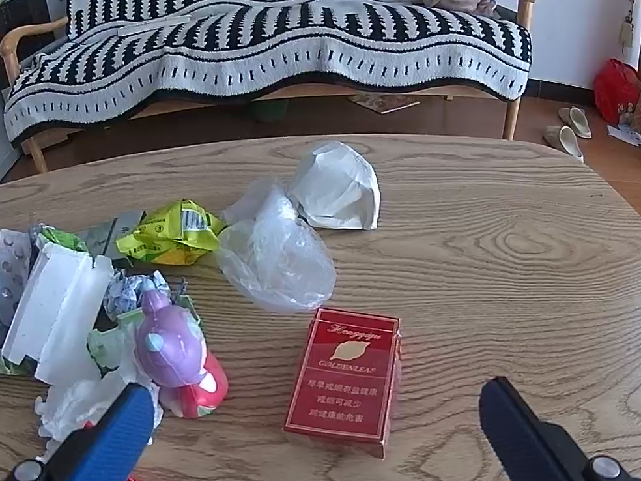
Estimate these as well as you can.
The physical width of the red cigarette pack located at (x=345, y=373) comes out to 5.7 cm.
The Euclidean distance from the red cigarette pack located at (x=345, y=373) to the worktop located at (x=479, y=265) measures 15.9 cm.
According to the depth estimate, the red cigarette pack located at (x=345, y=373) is 22.4 cm from the camera.
